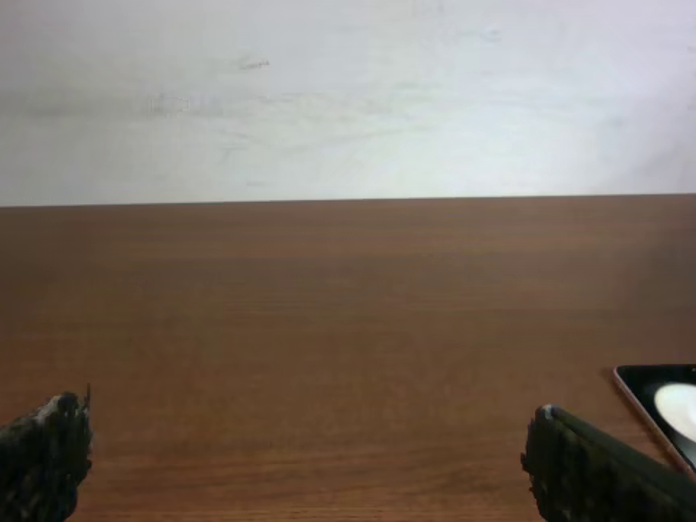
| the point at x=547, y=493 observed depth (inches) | 4 |
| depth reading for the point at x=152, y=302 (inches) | 17 |
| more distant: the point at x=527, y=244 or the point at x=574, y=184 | point at x=574, y=184 |
